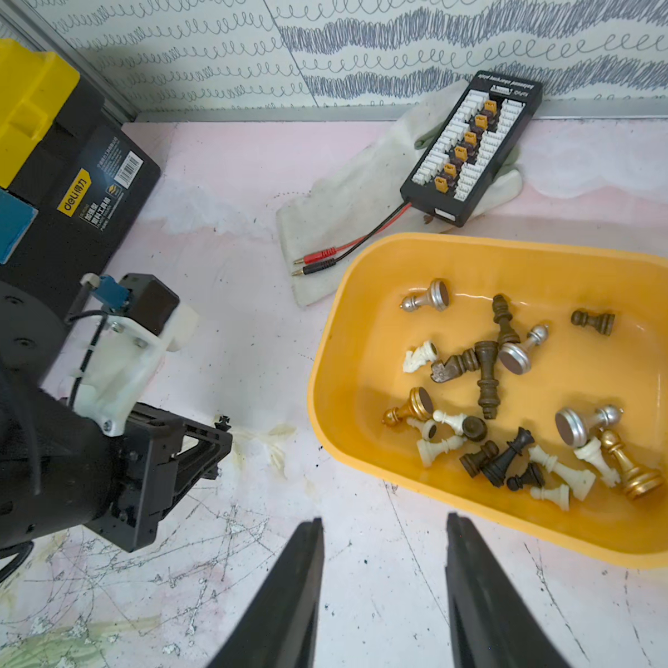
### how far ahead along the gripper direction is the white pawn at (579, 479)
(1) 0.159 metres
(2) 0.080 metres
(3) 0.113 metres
3

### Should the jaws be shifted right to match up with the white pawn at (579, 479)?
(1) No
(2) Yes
2

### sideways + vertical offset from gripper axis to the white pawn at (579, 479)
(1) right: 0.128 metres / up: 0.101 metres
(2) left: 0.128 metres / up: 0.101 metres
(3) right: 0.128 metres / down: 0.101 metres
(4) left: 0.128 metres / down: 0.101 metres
3

